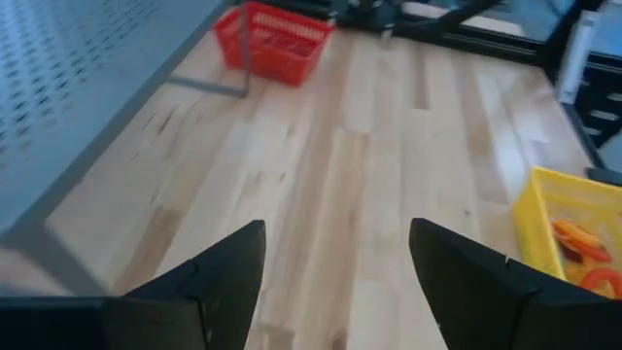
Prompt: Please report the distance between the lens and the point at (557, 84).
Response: Estimated at 55.7 cm.

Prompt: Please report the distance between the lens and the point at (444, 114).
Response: Estimated at 47.1 cm.

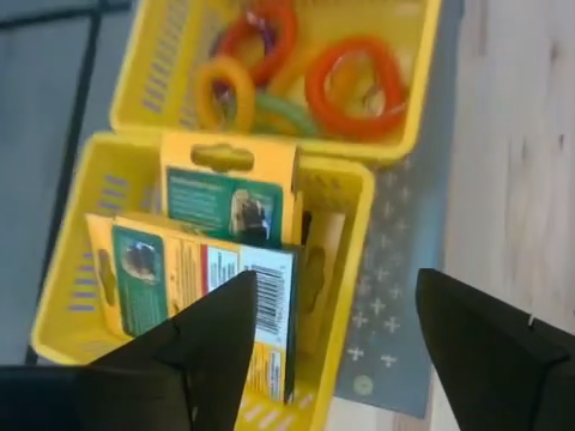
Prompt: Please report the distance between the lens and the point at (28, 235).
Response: Estimated at 180.1 cm.

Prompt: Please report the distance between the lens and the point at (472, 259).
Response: Estimated at 30.9 cm.

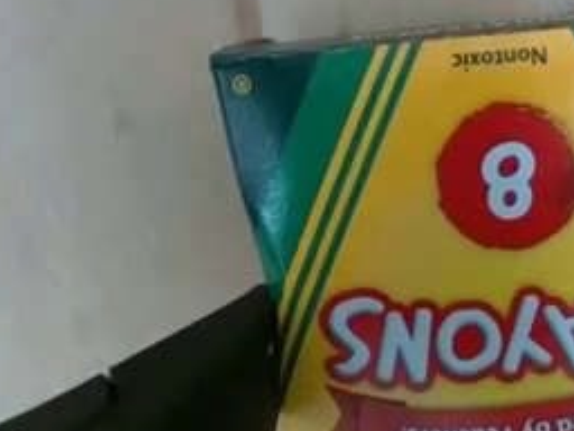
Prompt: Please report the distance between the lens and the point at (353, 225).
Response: Estimated at 8.9 cm.

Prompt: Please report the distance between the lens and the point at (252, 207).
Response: Estimated at 9.2 cm.

